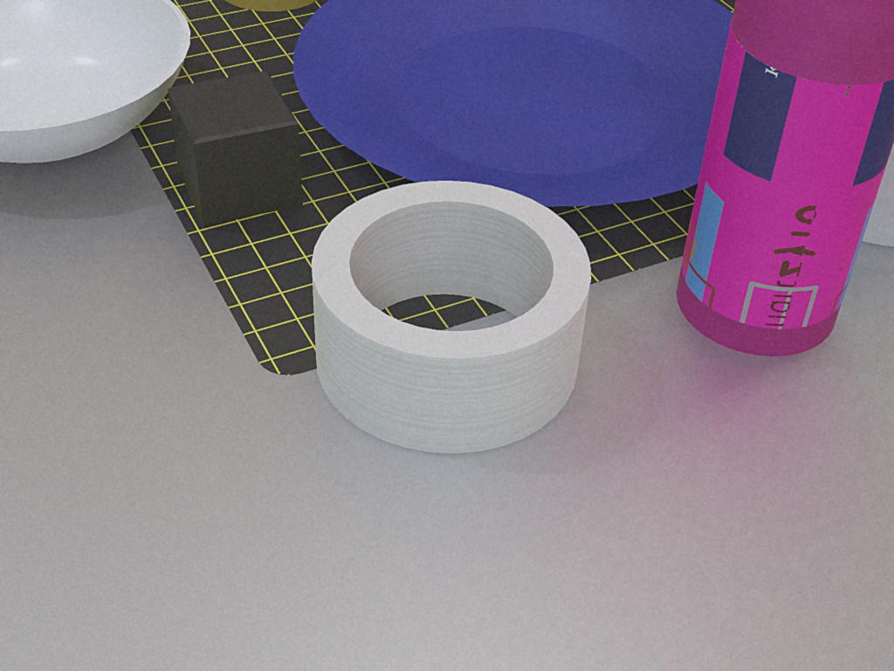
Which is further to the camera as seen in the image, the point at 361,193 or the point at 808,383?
the point at 361,193

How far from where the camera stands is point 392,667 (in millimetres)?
402

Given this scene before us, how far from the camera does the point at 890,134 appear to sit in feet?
1.50

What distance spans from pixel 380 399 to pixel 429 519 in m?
0.05

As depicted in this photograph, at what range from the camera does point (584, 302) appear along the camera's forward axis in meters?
0.46

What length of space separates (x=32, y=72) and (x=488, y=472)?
33.9 centimetres

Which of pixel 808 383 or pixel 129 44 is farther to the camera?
pixel 129 44

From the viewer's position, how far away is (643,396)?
0.49 meters

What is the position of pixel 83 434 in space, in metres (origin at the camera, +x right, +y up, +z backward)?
(-0.134, -0.036, -0.470)

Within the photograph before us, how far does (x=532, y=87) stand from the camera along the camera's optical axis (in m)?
0.65

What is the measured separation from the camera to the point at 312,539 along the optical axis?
43.8 centimetres

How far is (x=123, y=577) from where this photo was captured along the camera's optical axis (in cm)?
42.3

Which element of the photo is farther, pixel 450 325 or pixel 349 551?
pixel 450 325

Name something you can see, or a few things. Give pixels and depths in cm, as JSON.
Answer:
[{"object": "block", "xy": [237, 147], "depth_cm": 54.1}]

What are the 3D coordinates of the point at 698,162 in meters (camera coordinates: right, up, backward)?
(0.115, 0.079, -0.584)

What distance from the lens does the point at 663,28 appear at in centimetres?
68.4

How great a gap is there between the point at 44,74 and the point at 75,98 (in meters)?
0.03

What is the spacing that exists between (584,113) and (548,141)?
33mm
